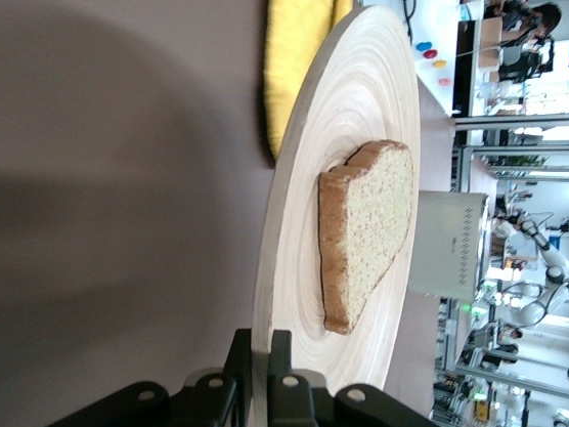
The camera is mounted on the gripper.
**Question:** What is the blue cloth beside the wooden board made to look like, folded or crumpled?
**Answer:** The cloth beside the board is yellow, not blue, and it looks folded.

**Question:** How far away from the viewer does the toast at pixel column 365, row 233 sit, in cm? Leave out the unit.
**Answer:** 25.0

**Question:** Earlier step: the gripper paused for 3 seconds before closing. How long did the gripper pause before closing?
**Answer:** It paused for 3 seconds.

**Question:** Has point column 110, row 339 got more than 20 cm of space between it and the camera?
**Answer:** yes

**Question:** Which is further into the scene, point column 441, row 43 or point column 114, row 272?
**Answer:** point column 441, row 43

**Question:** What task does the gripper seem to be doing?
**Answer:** Handling a wooden board

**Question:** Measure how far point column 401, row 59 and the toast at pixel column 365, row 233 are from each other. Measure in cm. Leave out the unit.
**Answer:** 12.6

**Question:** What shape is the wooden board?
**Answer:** Round

